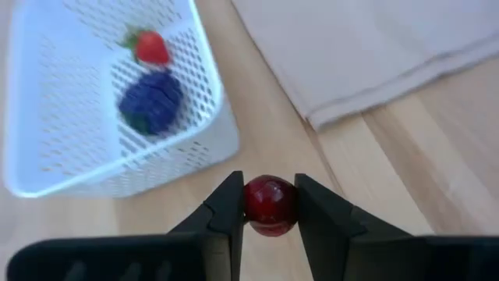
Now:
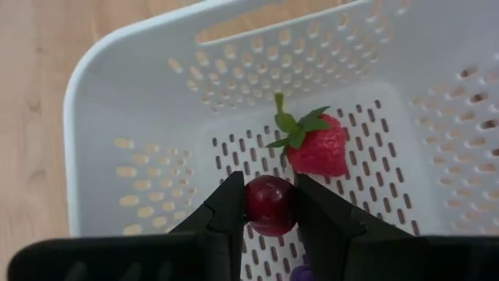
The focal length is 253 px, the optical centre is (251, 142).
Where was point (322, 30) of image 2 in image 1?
out of view
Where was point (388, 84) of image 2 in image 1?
[187, 22]
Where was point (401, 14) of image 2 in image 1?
out of view
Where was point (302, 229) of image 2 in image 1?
on the gripper
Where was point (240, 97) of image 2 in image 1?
[114, 38]
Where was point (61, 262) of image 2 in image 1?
on the gripper
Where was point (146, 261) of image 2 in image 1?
on the gripper
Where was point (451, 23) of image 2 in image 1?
out of view
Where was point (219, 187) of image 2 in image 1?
on the gripper
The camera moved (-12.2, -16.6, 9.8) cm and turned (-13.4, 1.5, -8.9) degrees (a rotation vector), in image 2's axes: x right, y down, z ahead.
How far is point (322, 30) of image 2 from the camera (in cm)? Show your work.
Match in image 1: out of view, so can't triangulate
Depth by eye ≈ 8.7 cm
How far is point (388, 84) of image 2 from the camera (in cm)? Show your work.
Match in image 1: (187, 22)
Lens distortion: small
Corrected for the turn = (187, 22) rotated by (13.4, -1.5, 8.9) degrees = (197, -74)
Shift in x = 197 − 388 = -191 px
Pixels from centre = 197 − 251 = -54 px
Depth = (focal length × move right − pixels from centre × move ahead) / shift = (253 × (-12.2) − (-54) × 9.8) / (-191) = (-3086.6 − (-529.2)) / (-191) = -2557.4 / (-191) = 13.4 cm
